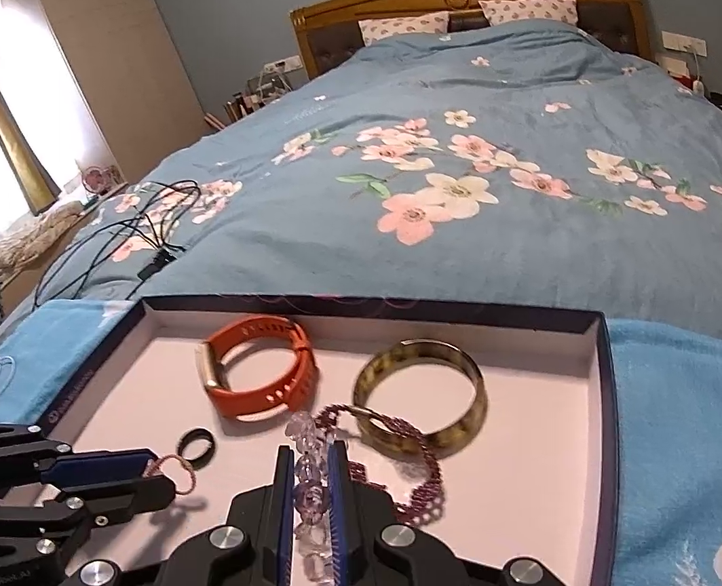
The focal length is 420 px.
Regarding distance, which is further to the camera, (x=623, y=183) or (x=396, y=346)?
(x=623, y=183)

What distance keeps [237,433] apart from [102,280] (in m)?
0.632

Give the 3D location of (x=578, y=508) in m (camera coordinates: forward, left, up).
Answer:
(0.129, -0.087, -0.078)

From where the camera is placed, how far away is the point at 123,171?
212.0 cm

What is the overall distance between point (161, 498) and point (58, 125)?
108.17 inches

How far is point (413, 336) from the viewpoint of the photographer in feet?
0.687

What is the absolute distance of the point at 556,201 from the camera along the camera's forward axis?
44.7 centimetres

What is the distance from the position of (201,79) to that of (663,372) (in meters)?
3.009

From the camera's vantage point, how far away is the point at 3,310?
148.0 centimetres

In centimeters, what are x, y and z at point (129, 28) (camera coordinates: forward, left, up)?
(196.2, 136.2, 176.7)

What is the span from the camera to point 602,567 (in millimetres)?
91

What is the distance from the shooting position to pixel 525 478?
14.6 cm

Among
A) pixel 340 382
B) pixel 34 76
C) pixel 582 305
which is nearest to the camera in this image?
pixel 340 382

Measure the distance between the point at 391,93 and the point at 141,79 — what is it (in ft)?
6.785

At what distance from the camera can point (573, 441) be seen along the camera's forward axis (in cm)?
15.2

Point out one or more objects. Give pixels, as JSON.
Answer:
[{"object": "clear crystal bead bracelet", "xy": [312, 496]}]

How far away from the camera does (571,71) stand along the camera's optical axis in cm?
115.8

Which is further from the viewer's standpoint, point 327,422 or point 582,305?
point 582,305
